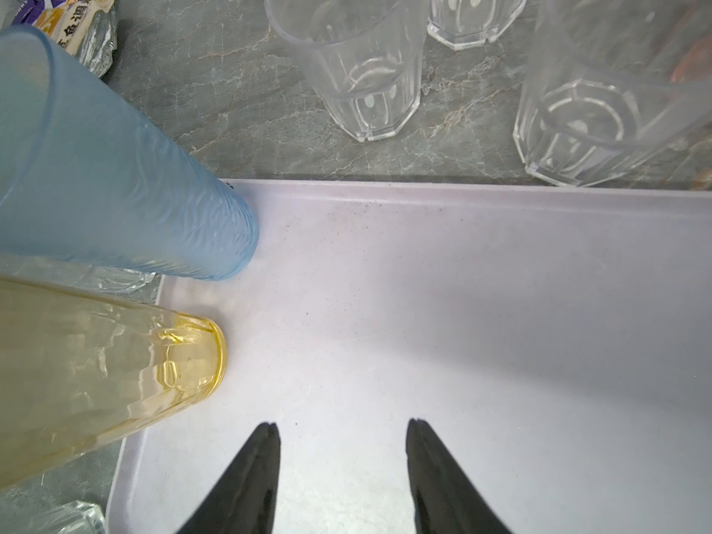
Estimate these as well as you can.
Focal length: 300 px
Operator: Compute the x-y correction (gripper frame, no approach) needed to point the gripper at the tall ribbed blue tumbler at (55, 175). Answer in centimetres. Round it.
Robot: 10 cm to the left, 7 cm up.
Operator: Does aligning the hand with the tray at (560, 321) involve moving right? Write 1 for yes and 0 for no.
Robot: 1
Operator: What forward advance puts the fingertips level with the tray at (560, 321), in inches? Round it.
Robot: 3 in.
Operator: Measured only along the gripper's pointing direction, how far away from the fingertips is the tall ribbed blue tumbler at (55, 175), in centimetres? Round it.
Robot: 4 cm.
